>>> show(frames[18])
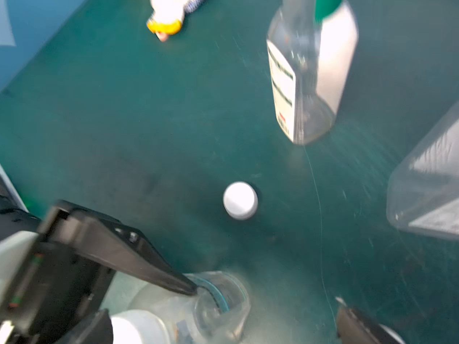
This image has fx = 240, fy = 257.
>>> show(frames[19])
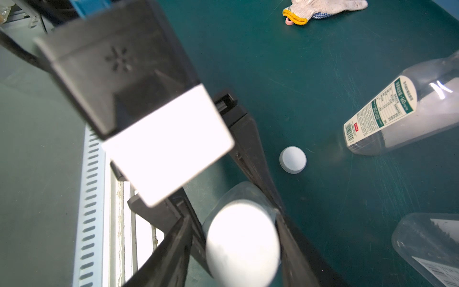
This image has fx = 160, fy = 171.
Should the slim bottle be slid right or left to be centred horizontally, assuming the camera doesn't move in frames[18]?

Left.

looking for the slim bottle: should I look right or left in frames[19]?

Right.

